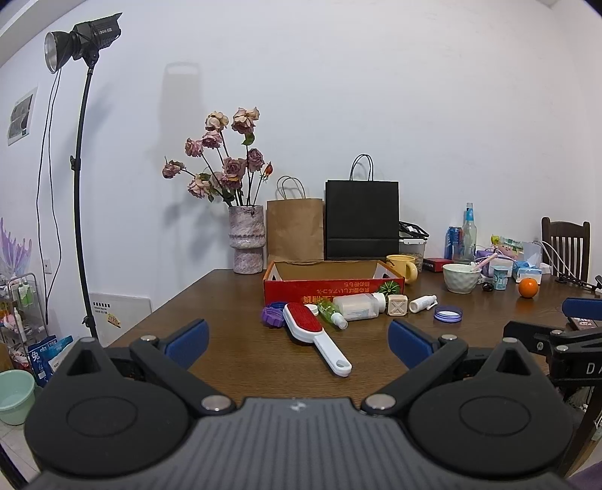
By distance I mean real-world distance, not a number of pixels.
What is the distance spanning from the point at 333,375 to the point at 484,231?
1014mm

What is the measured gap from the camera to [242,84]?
97.0cm

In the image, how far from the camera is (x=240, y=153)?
1.013 metres

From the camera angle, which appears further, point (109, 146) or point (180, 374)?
point (109, 146)

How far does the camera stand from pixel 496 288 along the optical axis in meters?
0.698

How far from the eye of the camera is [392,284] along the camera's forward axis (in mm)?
620

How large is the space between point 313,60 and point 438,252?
927 millimetres

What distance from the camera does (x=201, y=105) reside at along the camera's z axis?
39.01 inches

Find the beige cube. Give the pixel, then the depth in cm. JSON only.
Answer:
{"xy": [397, 304], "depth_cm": 57.1}

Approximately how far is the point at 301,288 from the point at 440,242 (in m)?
0.708

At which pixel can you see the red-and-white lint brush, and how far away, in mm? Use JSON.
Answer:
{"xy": [314, 332], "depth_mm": 452}

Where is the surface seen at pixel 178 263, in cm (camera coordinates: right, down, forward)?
(-50.8, 4.8, 110.2)

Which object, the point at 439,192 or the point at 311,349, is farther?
the point at 439,192

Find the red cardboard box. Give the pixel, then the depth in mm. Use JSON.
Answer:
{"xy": [333, 288], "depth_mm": 621}

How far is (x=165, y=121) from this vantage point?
1006 mm

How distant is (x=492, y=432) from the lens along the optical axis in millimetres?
40

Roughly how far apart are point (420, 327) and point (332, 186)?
57.2 centimetres

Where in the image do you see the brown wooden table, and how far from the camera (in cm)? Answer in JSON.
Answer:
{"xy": [233, 354], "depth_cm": 43.1}

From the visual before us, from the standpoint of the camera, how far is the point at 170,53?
94.9cm

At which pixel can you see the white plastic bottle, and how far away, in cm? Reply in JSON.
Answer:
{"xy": [358, 307], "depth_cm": 55.8}

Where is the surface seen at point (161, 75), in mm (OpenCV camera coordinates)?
(-620, -791, 970)

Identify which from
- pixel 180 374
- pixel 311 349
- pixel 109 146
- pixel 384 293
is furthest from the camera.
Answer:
pixel 109 146
